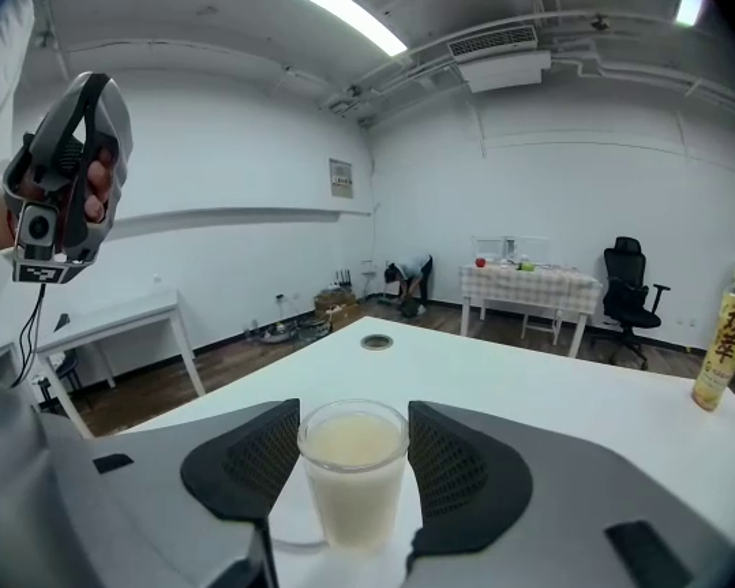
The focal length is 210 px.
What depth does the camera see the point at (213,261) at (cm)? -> 176.0 centimetres.
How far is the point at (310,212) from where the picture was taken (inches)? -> 98.8 inches.
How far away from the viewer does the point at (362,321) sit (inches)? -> 20.2 inches.
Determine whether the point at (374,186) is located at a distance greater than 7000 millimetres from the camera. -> Nope.
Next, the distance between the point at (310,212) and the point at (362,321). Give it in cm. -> 240.6 centimetres.
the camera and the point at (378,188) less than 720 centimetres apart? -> Yep.
